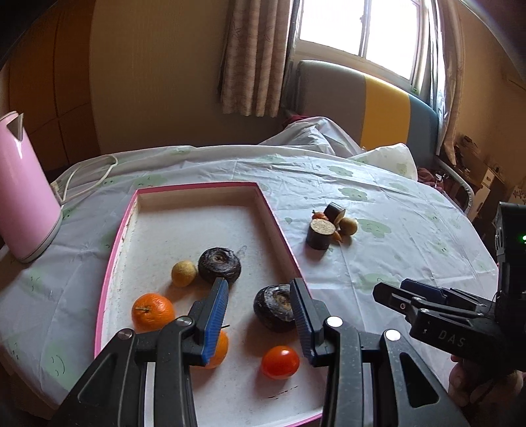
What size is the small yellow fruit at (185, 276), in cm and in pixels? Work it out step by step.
True size ≈ 2.3 cm
Endpoints: (178, 262), (189, 284)
Size in the image = √((189 − 178)² + (284 − 262)²) = 25 px
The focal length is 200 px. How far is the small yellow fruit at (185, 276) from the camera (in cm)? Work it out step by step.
Depth = focal length × true size ÷ size in the image = 200 × 2.3 ÷ 25 = 18.4 cm
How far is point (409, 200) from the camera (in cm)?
39.5
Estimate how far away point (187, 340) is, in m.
0.070
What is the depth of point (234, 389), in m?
0.124
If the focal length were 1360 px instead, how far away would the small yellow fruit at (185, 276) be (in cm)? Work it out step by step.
Depth = focal length × true size ÷ size in the image = 1360 × 2.3 ÷ 25 = 125.1 cm
